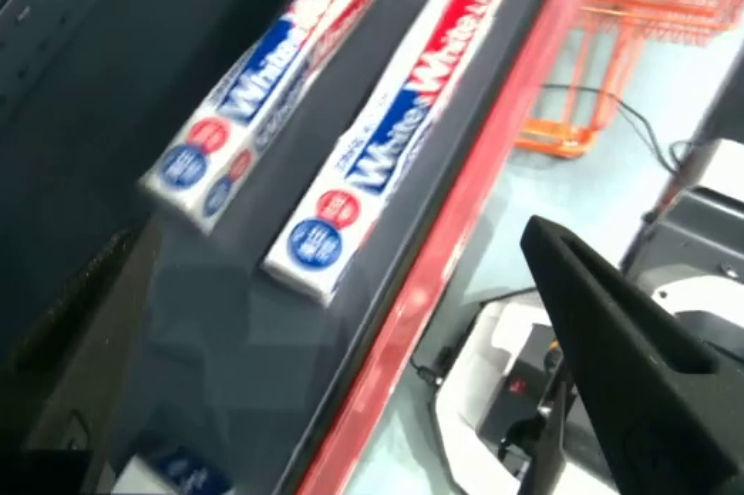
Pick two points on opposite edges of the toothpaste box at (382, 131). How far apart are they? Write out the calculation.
Actual span ≈ 3.9 cm
Opposite edges: (358, 117), (417, 152)
Span in pixels = sqrt((417 - 358)^2 + (152 - 117)^2) = 69 px
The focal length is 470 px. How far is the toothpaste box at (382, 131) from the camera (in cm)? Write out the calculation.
Depth = focal length * actual span / span in pixels = 470 * 3.9 / 69 = 26.6 cm
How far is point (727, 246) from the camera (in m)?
0.405
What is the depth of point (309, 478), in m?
0.260
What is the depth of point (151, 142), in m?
0.320
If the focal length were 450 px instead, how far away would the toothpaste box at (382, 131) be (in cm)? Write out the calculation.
Depth = focal length * actual span / span in pixels = 450 * 3.9 / 69 = 25.4 cm
